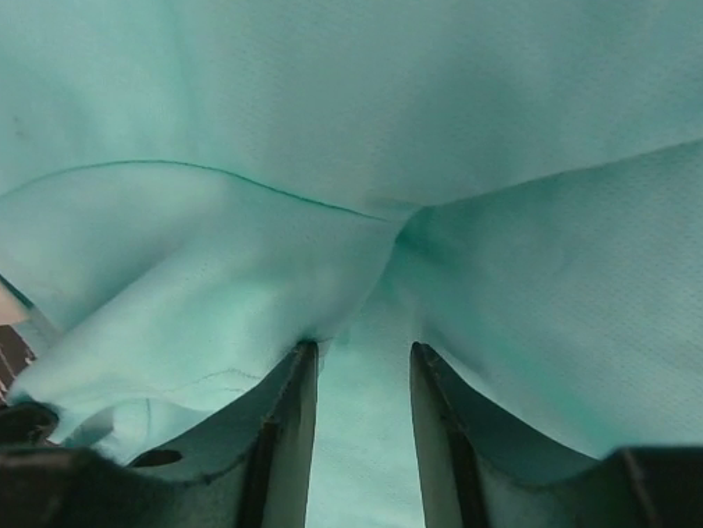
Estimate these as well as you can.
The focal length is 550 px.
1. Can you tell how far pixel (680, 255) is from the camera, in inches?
4 inches
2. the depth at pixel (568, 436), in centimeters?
14 centimeters
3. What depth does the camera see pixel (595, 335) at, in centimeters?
13 centimeters
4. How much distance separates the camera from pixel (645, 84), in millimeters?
101 millimeters
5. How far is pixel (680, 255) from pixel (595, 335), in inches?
1 inch
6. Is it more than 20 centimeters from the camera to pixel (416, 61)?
no
